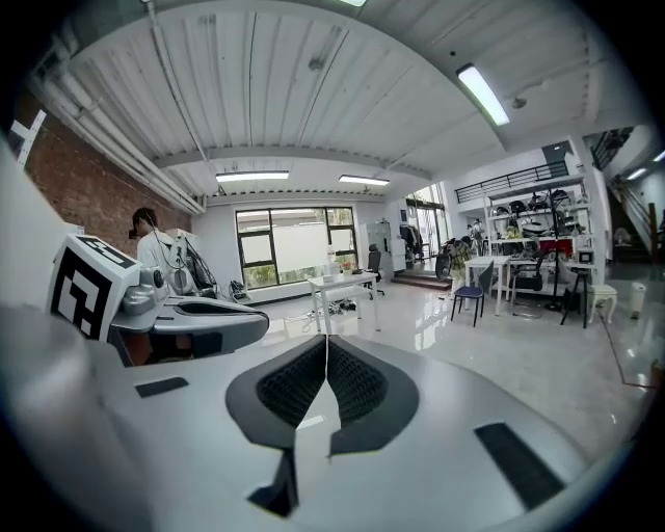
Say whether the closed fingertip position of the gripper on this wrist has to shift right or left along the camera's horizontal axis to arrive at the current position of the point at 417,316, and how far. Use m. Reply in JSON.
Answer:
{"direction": "right", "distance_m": 1.402}

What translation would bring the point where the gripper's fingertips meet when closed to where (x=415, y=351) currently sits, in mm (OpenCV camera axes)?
(931, 924, 1311)

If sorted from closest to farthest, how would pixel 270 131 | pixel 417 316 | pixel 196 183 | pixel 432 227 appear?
pixel 270 131, pixel 417 316, pixel 196 183, pixel 432 227

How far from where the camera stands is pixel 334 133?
1999 millimetres

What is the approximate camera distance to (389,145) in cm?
235.4

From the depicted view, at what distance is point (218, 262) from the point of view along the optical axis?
3545 millimetres

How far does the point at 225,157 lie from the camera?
5.956 ft

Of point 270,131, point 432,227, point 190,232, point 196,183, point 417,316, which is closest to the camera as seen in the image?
point 270,131

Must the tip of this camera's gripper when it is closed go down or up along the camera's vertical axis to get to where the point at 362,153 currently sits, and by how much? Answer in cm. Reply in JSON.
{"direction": "up", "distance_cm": 205.3}

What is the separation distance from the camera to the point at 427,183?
363.3cm

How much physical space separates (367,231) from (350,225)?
806mm

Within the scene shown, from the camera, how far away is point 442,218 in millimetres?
4963

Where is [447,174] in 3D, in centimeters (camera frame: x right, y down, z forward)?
(291.0, -211.5, 303.0)

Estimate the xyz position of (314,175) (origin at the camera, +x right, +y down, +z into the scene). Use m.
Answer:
(-0.320, -1.930, 3.304)

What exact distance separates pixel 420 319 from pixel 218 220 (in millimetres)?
4855

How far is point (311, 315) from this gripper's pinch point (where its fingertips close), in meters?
2.977

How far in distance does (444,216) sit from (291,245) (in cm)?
549.7

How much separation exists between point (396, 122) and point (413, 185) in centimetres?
269.0

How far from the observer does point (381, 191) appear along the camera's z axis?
15.872 ft

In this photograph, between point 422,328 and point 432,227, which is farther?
point 432,227

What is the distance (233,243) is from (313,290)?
2849mm

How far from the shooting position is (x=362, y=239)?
15.569 ft

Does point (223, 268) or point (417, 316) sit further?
point (223, 268)

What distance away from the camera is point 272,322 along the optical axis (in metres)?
2.715

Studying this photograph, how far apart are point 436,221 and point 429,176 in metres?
2.150

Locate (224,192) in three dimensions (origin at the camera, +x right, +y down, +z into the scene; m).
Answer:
(-2.581, -1.687, 3.343)
